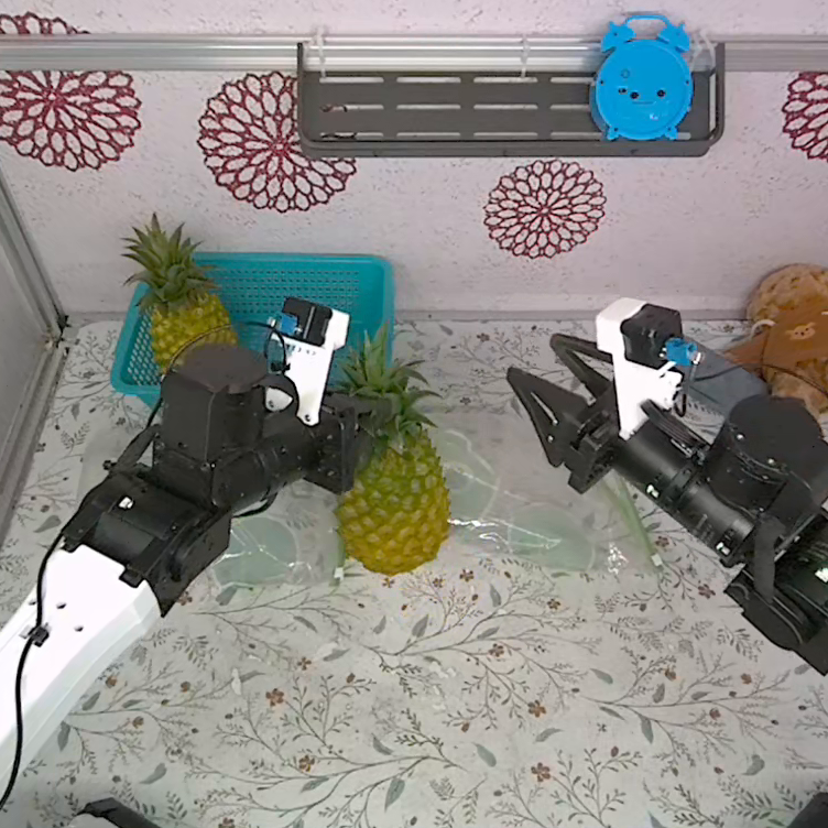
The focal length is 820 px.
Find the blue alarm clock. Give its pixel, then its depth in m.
(644, 83), 0.902 m
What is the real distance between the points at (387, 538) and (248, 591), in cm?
27.3
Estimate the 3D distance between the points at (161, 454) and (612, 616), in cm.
59.9
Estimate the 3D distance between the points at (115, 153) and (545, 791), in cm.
91.3
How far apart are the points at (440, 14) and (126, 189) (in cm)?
47.9
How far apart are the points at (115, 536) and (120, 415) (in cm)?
65.6
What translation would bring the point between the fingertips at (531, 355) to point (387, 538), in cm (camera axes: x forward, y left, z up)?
12.4, 11.5, -16.5
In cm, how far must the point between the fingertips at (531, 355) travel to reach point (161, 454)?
28.5
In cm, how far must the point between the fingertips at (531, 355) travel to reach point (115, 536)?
33.0
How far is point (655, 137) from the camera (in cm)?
91.4
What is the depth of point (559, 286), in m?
1.264
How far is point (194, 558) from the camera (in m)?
0.525
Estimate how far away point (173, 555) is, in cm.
50.9
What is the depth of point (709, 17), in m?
0.931
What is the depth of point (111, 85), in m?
0.995
